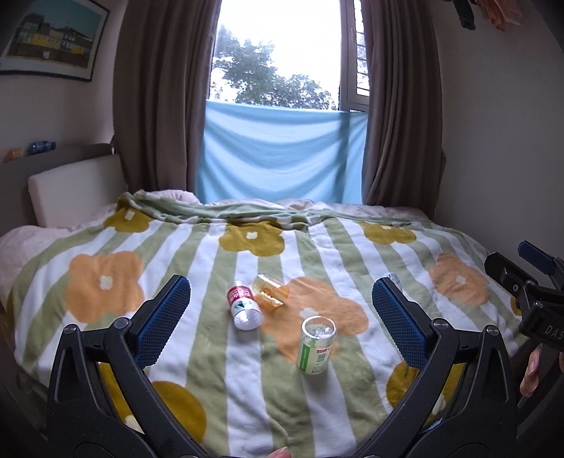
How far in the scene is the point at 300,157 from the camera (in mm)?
1306

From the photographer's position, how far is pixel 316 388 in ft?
0.93

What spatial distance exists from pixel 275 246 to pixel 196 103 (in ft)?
2.81

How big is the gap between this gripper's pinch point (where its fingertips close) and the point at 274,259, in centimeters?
56.6

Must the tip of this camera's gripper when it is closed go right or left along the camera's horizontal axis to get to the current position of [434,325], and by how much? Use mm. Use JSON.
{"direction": "right", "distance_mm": 61}

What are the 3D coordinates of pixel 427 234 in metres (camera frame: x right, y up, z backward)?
(0.622, -0.078, -0.778)

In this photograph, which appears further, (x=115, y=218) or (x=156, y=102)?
(x=156, y=102)

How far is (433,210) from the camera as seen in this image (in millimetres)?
1237

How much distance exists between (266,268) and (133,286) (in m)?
0.39

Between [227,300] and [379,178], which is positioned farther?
[379,178]

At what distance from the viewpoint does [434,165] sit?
1.16 metres

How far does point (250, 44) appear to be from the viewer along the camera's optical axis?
1.06 m

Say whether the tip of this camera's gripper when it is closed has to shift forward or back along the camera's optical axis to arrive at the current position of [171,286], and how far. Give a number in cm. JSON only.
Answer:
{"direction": "back", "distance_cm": 3.9}

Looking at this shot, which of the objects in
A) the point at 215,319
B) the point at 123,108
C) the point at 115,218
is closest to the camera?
the point at 215,319

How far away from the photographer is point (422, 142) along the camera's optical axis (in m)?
1.14

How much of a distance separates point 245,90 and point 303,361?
137.0 centimetres

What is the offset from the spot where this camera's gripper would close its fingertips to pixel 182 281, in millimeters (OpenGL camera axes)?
(-51, 1, 30)

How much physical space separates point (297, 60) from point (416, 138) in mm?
917

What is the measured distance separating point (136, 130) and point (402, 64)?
160.8 centimetres

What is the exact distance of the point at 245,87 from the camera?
1.17 metres

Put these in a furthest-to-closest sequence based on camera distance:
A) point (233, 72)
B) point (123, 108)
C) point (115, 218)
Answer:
1. point (233, 72)
2. point (123, 108)
3. point (115, 218)

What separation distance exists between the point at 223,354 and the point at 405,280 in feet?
1.80

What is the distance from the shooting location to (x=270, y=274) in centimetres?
61.2

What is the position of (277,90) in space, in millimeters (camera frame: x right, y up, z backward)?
(-28, 782, -1197)

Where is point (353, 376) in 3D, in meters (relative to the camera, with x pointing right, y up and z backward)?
(0.128, -0.290, -0.298)

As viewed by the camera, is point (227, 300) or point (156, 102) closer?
point (227, 300)

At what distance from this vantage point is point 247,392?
26.9 centimetres
